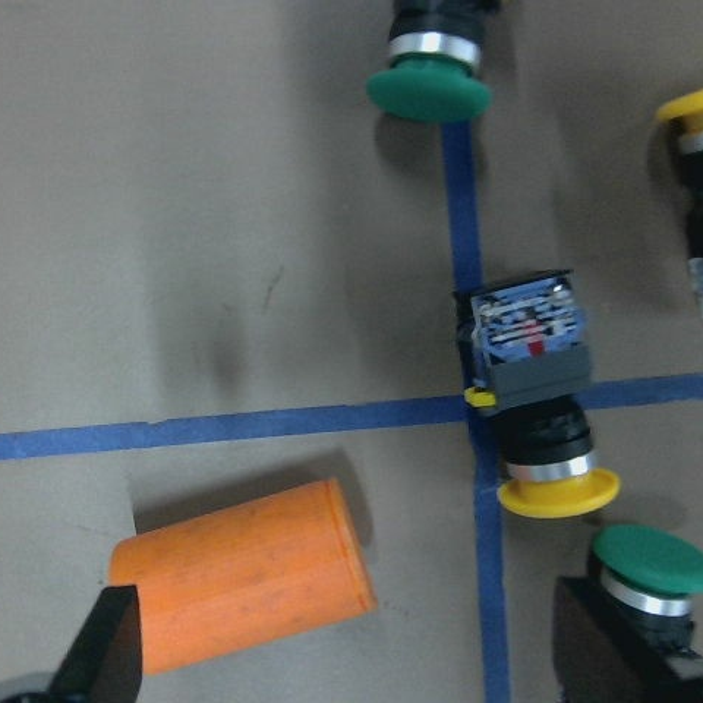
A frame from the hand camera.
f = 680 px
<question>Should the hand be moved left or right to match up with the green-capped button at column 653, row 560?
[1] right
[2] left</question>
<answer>1</answer>
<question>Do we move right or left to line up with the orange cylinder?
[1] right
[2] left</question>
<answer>2</answer>
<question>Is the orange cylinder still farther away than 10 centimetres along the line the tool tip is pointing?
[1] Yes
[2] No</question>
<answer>2</answer>
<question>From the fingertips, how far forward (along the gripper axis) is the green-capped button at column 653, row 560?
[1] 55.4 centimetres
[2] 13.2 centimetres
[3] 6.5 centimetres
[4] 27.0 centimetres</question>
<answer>3</answer>
